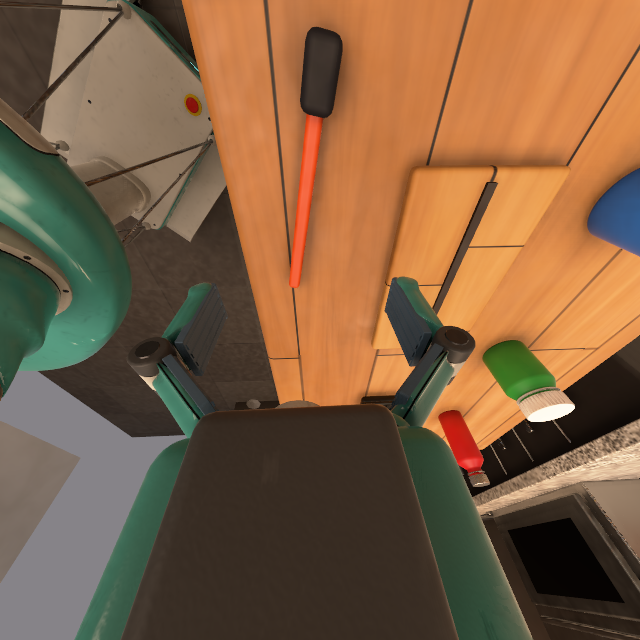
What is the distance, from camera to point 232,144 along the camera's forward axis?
0.175 metres

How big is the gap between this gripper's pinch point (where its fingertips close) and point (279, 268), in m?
0.126

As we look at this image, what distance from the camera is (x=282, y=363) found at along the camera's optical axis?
36.3cm

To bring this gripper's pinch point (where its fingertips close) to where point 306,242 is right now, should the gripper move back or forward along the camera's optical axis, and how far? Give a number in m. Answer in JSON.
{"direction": "forward", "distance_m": 0.095}

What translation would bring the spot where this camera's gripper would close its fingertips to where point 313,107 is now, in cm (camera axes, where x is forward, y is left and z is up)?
(1.1, -0.4, 12.1)

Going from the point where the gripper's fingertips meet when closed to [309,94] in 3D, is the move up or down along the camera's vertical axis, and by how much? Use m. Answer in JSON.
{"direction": "up", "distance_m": 0.125}

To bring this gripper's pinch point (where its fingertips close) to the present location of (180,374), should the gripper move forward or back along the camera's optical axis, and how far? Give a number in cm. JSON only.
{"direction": "back", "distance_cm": 5.3}

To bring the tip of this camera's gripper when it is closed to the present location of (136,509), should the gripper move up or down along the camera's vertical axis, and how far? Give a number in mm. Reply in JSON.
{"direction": "down", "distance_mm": 50}

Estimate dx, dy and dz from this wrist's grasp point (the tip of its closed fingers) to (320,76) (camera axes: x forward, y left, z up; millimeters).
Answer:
(1, -8, 131)

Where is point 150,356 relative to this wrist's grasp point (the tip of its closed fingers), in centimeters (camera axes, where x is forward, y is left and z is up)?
(-4.9, 5.6, -2.7)

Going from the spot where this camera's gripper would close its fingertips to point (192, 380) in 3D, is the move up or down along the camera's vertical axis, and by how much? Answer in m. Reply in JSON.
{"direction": "down", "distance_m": 0.035}

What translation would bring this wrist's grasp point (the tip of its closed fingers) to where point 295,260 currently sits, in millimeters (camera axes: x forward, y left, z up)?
(95, 16, 46)

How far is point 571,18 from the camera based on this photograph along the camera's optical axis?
0.141 m

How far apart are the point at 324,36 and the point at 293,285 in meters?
0.174

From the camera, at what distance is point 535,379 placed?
29.9 centimetres

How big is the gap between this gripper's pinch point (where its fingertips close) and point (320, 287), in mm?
135

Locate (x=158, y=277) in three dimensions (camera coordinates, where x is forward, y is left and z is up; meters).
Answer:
(1.298, 0.910, 0.239)

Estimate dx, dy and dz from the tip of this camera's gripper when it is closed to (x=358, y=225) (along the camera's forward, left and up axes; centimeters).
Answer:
(8.6, -4.5, 7.7)
